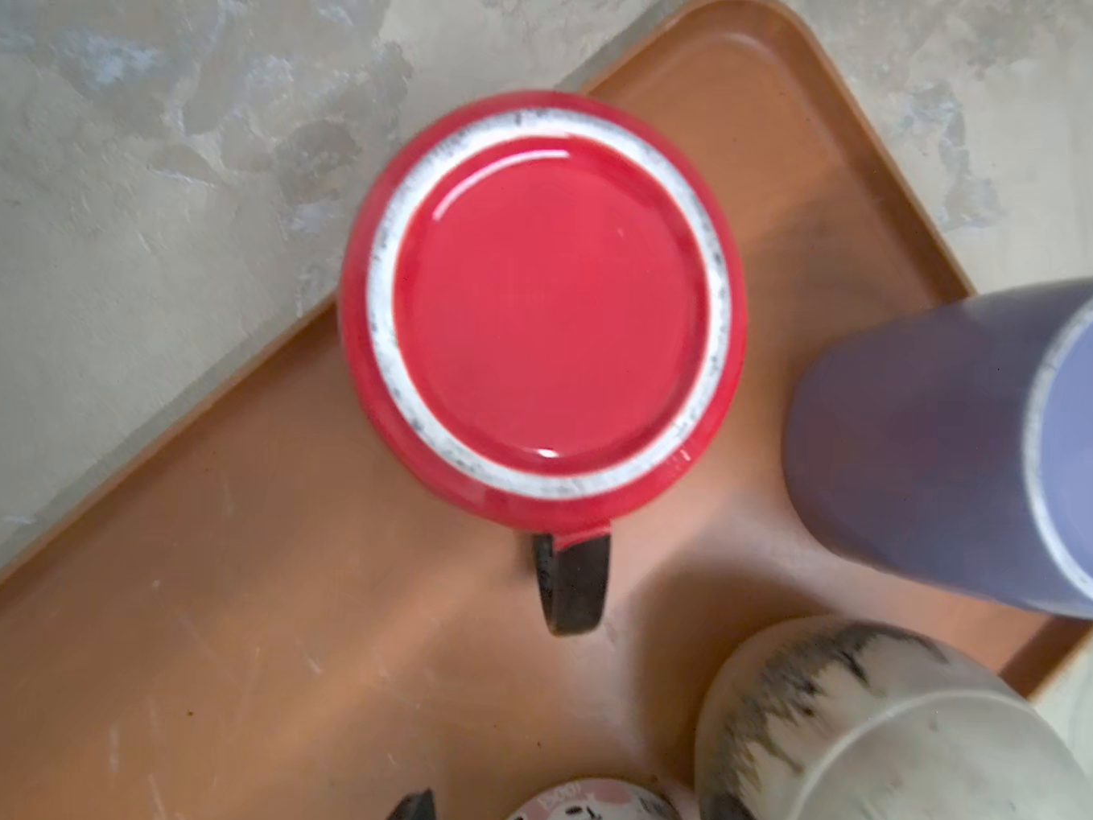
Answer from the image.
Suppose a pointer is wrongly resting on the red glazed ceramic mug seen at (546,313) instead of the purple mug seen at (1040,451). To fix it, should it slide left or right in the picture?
right
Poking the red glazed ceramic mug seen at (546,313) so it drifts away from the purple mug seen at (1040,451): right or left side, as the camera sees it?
right
